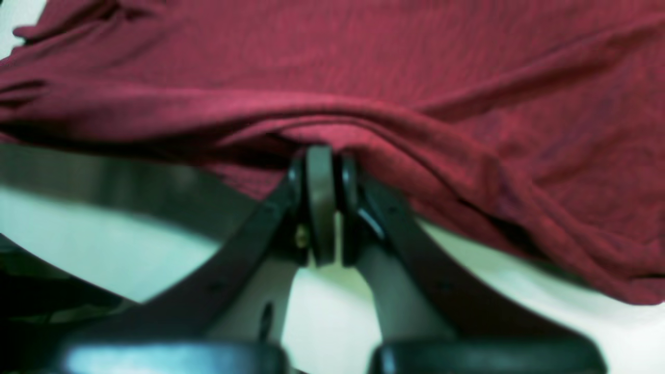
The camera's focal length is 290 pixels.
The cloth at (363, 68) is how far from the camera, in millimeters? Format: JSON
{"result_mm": 201}

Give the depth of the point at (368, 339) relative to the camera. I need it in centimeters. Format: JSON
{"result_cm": 17.6}

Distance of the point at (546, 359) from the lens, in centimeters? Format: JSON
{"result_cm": 3.8}

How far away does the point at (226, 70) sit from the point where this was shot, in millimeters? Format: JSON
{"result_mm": 214}

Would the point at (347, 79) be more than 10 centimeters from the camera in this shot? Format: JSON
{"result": true}

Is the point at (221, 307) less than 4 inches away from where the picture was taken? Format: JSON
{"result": true}

